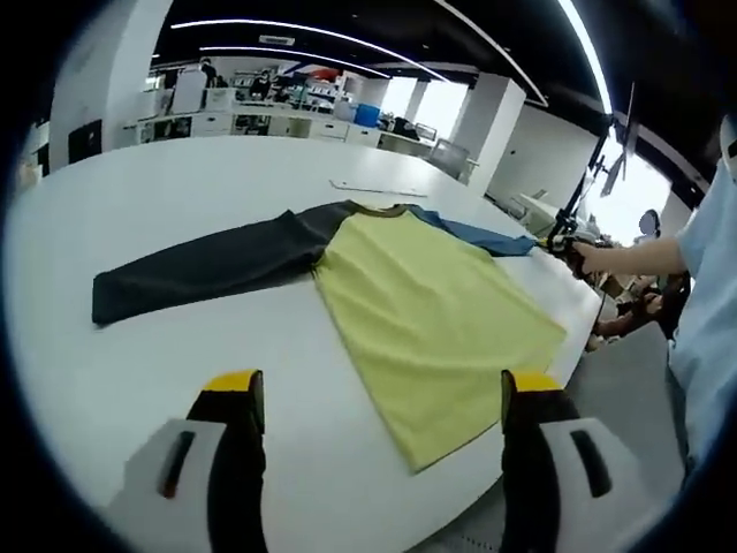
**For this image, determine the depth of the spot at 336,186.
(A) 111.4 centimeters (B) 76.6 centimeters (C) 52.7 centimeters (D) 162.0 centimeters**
(C) 52.7 centimeters

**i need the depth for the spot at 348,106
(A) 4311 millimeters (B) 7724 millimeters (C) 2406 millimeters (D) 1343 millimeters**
(C) 2406 millimeters

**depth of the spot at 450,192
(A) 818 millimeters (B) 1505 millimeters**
(A) 818 millimeters

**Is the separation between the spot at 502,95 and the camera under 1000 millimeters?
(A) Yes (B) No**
(B) No

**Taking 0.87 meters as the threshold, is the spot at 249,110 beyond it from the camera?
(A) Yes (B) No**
(A) Yes

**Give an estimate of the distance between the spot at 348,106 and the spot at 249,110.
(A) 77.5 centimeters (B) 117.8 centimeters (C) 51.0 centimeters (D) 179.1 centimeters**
(B) 117.8 centimeters

